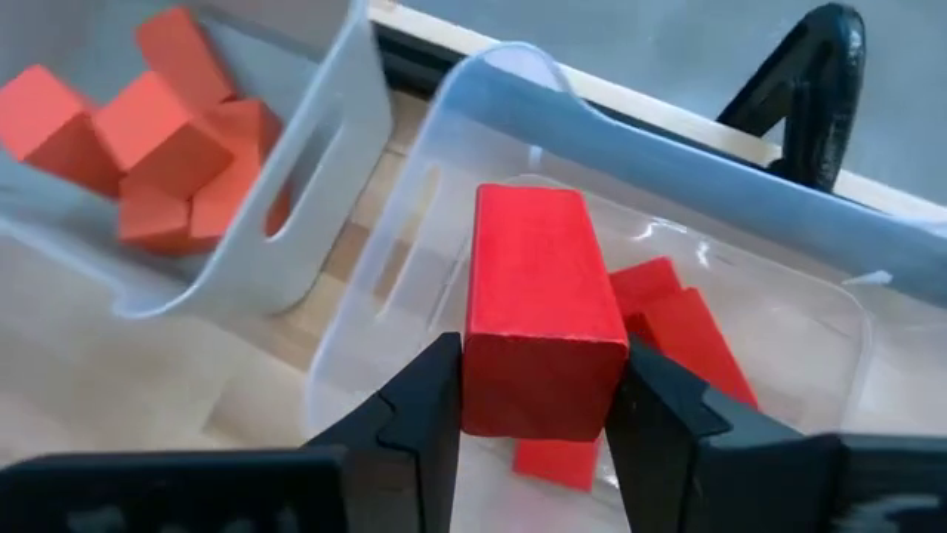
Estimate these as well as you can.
the red block at <543, 339> z-depth	82 mm
the red block at <543, 339> width	28 mm
